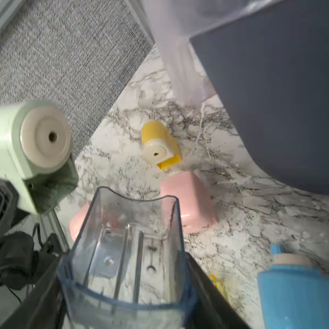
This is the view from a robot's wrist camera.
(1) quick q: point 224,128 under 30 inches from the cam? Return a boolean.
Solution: True
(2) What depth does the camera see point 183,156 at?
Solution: 15.4 inches
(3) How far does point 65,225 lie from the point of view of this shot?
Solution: 19.0 inches
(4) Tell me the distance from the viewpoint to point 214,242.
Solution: 11.4 inches
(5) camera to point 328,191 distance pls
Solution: 9.9 inches
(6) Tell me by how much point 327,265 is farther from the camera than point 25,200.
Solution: 4.0 inches
